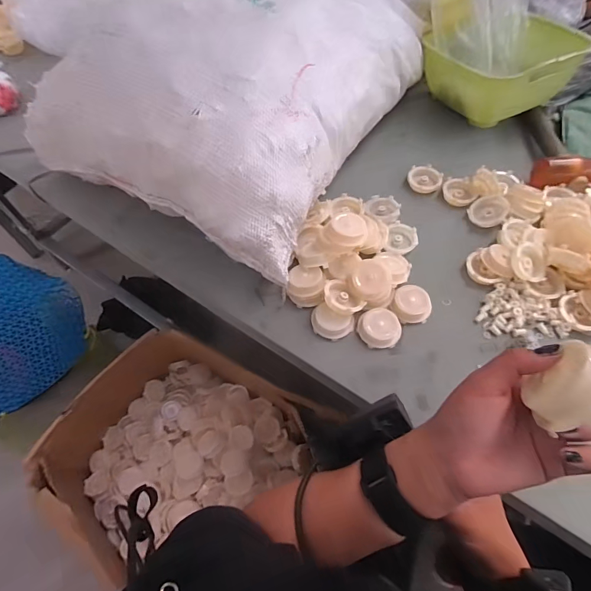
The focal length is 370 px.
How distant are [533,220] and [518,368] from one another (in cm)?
48.8

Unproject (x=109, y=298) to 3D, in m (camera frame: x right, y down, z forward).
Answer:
(-0.579, 0.010, 1.168)

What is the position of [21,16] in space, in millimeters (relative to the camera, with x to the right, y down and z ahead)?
(-619, -631, 847)

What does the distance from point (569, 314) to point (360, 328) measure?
0.931 feet

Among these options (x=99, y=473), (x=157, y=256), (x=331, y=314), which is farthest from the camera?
(x=99, y=473)

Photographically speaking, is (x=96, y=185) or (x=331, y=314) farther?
(x=96, y=185)

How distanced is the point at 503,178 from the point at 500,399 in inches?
21.55

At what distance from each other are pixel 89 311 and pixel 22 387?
1.411 ft

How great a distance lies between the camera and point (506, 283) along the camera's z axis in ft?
1.77

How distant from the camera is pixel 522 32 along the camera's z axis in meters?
0.72

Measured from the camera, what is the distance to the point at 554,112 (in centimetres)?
76.7

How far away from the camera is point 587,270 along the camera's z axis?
1.689 ft

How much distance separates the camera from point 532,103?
0.72 meters

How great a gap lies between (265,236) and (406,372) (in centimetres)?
25.2

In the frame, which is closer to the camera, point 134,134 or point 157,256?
point 134,134

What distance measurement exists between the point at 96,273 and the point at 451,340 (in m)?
1.13

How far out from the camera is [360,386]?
485 millimetres

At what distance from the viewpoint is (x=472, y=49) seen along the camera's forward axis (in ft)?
2.18

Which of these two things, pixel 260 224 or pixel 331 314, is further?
pixel 331 314

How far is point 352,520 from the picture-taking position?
0.28 m

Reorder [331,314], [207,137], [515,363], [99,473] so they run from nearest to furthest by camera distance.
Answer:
[515,363], [207,137], [331,314], [99,473]

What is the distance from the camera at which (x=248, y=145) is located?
1.468 feet

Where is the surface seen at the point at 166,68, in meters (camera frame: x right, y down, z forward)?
(-0.154, -0.271, 0.448)
